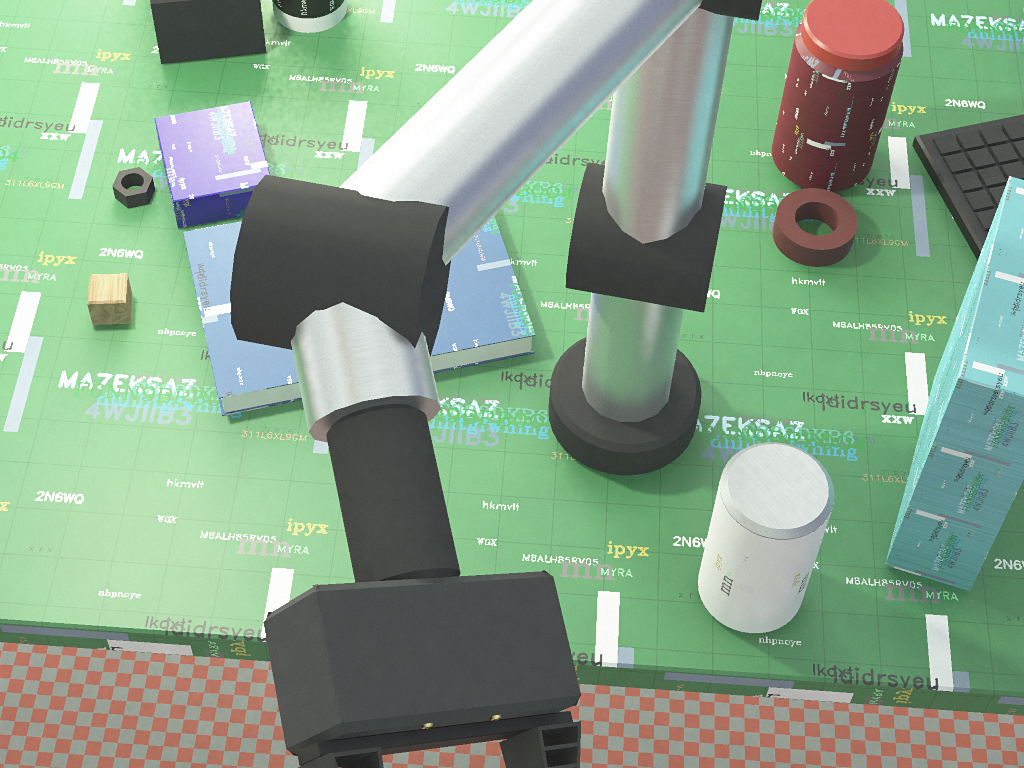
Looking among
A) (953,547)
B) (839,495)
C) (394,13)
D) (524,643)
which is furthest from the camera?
(394,13)

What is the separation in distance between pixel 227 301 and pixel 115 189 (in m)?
0.142

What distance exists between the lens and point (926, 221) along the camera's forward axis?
1.314 meters

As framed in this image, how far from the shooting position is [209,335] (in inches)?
47.57

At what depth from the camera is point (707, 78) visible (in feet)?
3.069

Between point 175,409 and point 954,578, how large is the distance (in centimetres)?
51.9

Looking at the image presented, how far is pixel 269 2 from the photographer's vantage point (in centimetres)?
143.0

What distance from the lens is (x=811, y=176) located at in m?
1.310

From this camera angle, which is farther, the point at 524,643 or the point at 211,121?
the point at 211,121

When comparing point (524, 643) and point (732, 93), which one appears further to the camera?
point (732, 93)

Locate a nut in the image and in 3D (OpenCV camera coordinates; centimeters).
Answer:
[130, 181], at (-27.8, -14.8, 130.8)

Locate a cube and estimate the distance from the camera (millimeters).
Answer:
(109, 299), 1218 millimeters

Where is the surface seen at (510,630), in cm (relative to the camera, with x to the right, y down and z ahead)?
(-0.1, 10.3, 74.9)

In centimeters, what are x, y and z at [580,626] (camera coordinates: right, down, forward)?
(4.2, 15.0, 111.1)

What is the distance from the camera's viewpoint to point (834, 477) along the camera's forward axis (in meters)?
1.181

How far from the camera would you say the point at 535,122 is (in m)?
0.817

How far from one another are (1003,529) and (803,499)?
0.205 m

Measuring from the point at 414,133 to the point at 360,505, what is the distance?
17.4 centimetres

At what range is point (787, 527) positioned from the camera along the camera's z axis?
3.328 feet
